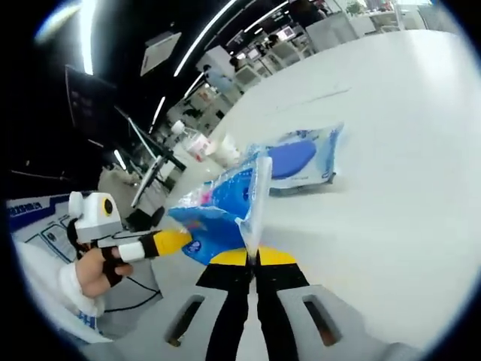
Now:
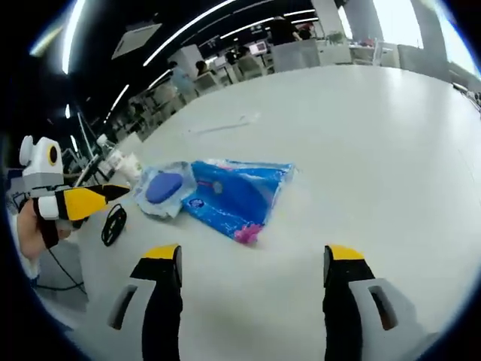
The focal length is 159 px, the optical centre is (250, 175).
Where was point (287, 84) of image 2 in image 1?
[351, 56]
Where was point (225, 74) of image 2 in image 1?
[261, 66]
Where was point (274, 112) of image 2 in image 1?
[364, 78]
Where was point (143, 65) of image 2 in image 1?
[174, 75]
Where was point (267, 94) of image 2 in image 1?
[339, 66]
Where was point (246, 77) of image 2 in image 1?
[284, 64]
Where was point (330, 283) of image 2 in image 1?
on the gripper
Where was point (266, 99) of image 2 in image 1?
[344, 70]
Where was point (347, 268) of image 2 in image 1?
on the gripper
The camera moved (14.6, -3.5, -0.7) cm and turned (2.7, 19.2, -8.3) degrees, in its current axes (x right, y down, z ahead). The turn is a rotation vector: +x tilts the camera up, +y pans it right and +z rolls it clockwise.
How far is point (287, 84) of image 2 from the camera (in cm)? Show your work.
In image 1: (351, 56)
Lens distortion: too large to triangulate
Depth ≈ 49.7 cm
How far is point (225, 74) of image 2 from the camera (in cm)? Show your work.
In image 1: (261, 66)
Lens distortion: too large to triangulate
Depth ≈ 304.7 cm
